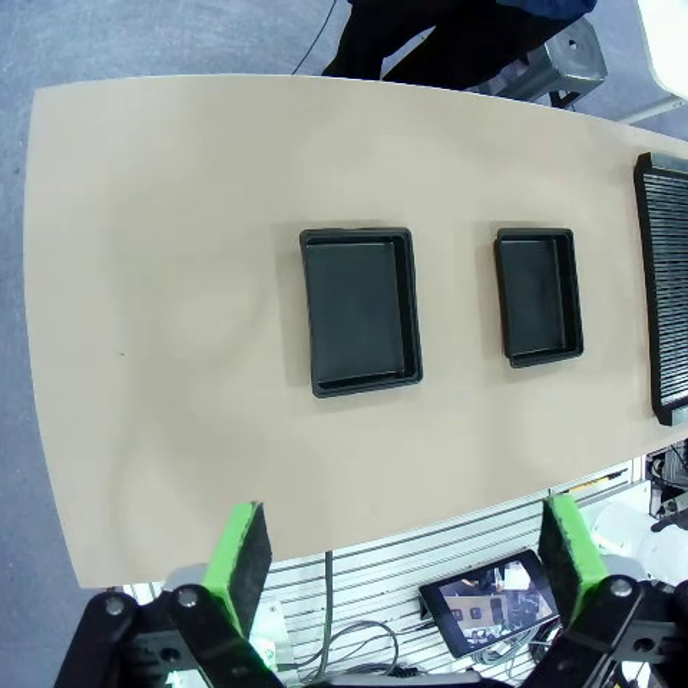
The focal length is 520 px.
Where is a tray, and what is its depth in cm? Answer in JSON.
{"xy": [364, 336], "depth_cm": 62.7}
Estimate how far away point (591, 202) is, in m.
0.775
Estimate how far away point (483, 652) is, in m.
0.894
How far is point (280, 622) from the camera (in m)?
0.728
